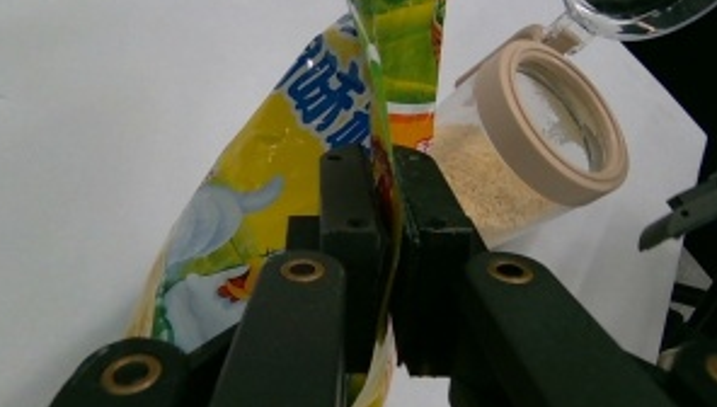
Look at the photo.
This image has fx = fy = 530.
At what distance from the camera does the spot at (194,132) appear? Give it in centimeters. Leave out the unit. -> 24.0
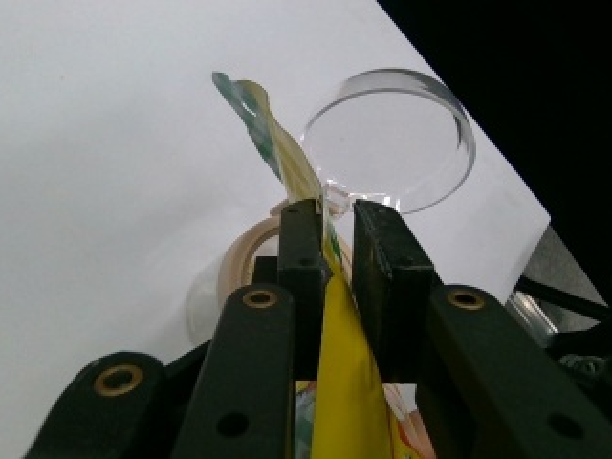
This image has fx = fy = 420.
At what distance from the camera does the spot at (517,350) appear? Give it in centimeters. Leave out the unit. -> 6.4
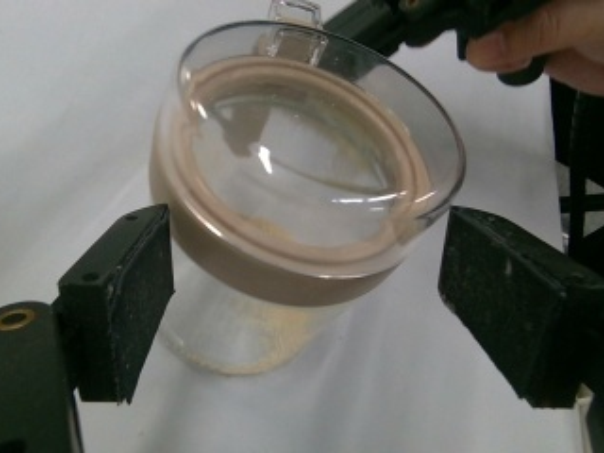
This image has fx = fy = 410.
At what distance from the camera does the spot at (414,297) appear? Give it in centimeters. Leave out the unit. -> 21.9
